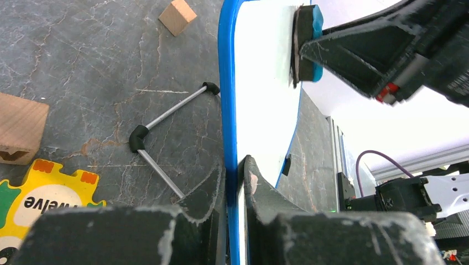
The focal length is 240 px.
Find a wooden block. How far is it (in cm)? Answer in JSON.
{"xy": [23, 116], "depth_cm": 13.1}
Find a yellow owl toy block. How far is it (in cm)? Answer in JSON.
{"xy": [51, 190], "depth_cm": 13.6}
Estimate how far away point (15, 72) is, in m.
0.162
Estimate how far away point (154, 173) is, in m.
0.210
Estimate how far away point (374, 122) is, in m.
0.689
